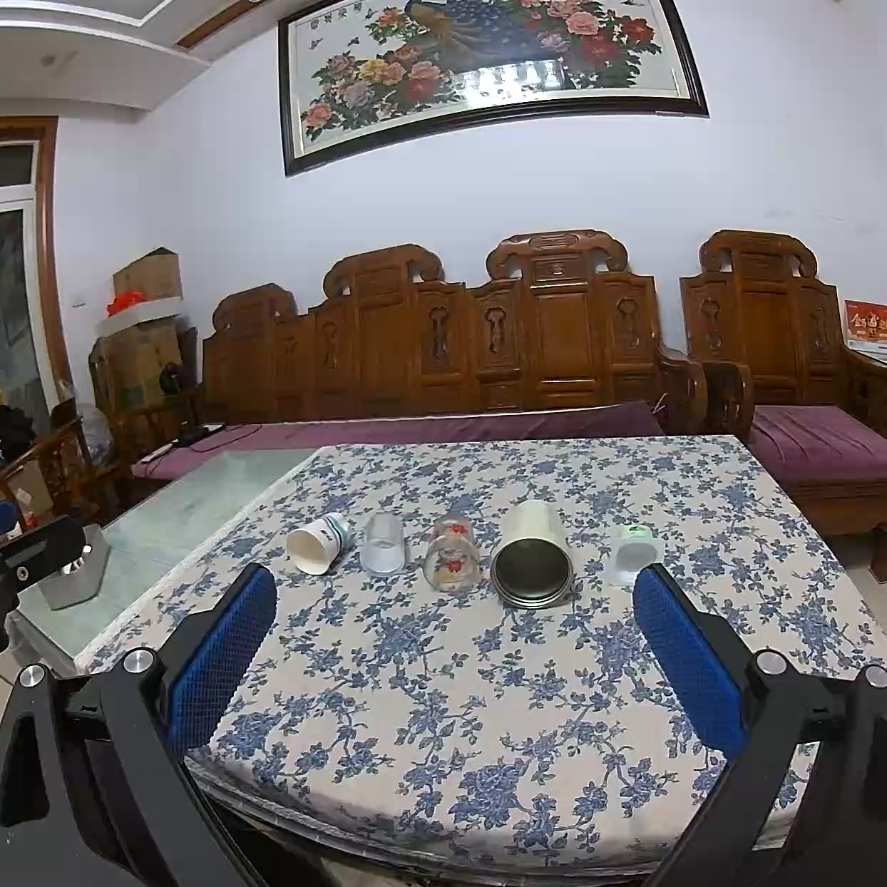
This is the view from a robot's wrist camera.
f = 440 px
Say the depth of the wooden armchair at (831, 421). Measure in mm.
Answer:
1029 mm.
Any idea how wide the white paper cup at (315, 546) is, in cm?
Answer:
6.5 cm.
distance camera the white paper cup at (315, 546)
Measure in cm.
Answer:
56.3 cm.
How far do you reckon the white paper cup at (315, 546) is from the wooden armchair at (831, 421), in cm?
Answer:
149.6 cm.
